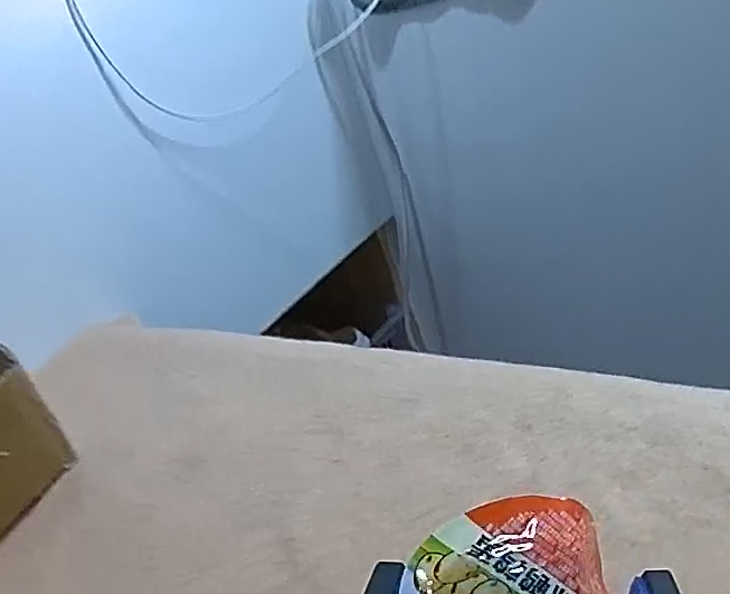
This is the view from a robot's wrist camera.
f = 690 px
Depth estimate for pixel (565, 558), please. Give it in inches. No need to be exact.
4 inches
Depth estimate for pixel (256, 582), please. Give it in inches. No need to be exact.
9 inches
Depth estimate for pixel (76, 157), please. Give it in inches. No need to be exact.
21 inches
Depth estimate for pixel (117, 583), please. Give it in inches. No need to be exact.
10 inches
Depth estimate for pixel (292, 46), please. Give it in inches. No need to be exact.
28 inches
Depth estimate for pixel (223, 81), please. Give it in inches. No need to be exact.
26 inches
